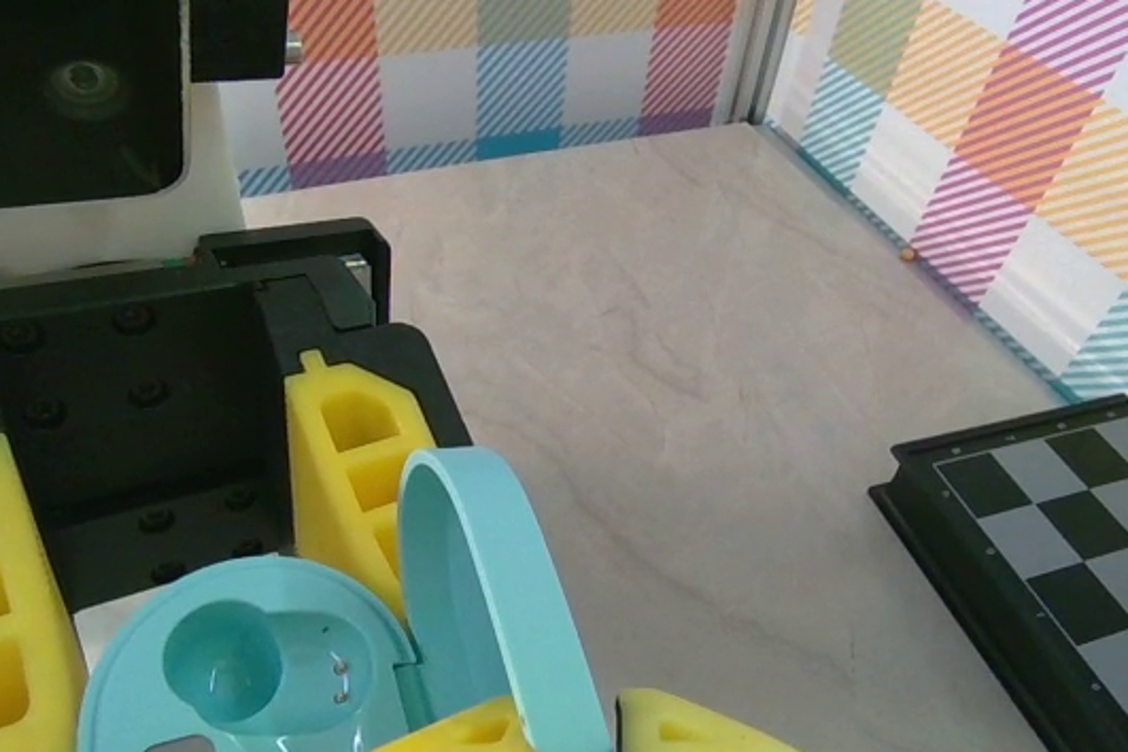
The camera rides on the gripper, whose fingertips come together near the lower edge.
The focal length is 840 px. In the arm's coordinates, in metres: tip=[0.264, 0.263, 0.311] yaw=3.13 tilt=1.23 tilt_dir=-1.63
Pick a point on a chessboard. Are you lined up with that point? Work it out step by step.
Chessboard: at (1095, 561)
Going straight down, the gripper lands at: (581, 740)
Offset right in the picture ≈ 0.308 m
Offset up in the picture ≈ 0.215 m
Picture right, in the arm's axes = (cos(yaw), sin(yaw)) = (cos(3.13), sin(3.13)) = (-1.000, 0.012)
Picture up, in the arm's axes = (-sin(yaw), cos(yaw)) = (-0.012, -1.000)
Move = offset right × picture right + offset up × picture up = 0.308 × (-1.000, 0.012) + 0.215 × (-0.012, -1.000) = (-0.311, -0.211) m
Target = tip + move = (0.264, 0.263) + (-0.311, -0.211) = (-0.047, 0.052) m
Distance to move = √((-0.311)² + (-0.211)²) = 0.376 m
Lined up (within 0.02 m)? 0.376 ≥ 0.02, so no
